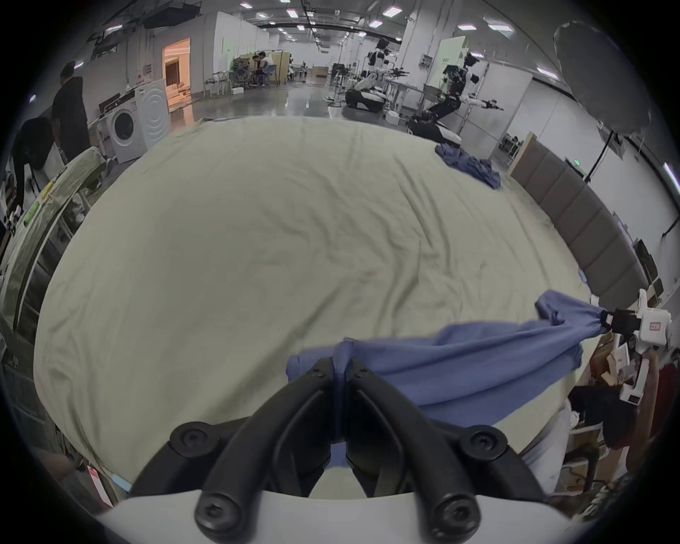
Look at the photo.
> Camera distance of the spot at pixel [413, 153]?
23.6 in.
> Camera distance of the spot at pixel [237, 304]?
8.0 in.
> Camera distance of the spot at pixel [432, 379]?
6.4 in.
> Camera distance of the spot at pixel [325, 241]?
11.0 in.
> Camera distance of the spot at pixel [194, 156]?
15.6 in.
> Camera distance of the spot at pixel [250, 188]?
12.9 in.
